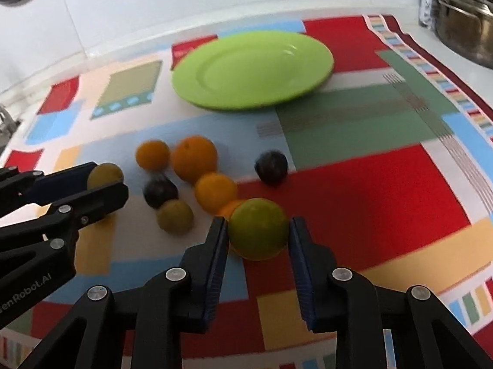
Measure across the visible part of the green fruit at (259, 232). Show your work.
Real size: about 3.0 cm
Endpoints: (245, 199), (271, 258)
Apparent size = sqrt((271 - 245)^2 + (258 - 199)^2) = 64 px
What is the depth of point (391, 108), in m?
0.276
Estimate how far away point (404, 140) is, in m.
0.241
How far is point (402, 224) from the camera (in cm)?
18.0
